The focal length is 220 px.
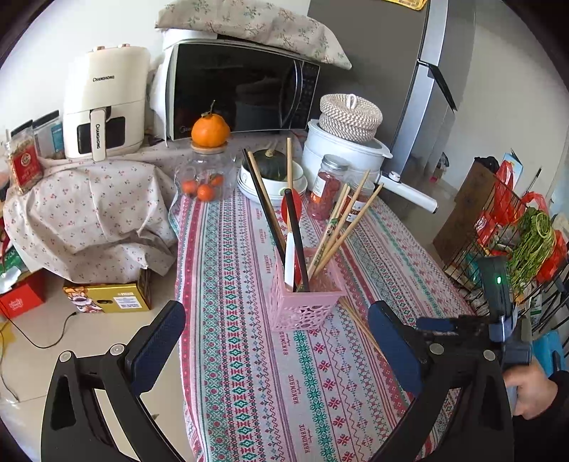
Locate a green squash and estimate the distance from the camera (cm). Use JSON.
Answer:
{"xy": [272, 174], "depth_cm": 47.7}

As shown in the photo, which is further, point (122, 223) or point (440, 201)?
point (440, 201)

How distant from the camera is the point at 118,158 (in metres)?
0.40

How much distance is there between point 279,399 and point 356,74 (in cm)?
96.2

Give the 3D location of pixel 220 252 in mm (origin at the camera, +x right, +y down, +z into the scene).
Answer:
(-104, 23, 386)

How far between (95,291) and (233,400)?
50.6 cm

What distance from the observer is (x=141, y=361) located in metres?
0.06

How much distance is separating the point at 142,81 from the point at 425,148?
3.436 ft

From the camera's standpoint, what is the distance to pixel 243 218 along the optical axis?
0.47 m

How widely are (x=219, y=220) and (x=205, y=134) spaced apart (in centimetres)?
18.6

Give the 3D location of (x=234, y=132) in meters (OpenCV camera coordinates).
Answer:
(-0.121, -0.301, 0.547)

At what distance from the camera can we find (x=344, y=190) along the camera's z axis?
0.31m

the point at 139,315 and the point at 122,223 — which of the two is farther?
the point at 139,315

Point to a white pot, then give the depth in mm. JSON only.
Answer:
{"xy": [343, 149], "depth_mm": 469}

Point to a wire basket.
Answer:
(512, 227)

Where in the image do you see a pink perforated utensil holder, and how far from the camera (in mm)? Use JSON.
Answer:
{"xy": [306, 297], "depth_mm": 238}

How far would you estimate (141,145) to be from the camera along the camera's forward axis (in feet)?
1.57

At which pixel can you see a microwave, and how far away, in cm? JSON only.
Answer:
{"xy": [242, 92], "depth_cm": 47.8}

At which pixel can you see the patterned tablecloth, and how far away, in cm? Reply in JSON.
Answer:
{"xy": [249, 373], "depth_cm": 24.1}

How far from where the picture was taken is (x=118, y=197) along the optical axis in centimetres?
41.6

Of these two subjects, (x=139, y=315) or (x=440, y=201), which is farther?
(x=440, y=201)

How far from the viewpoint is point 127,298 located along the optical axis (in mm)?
494

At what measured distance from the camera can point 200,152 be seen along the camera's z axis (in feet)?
1.38
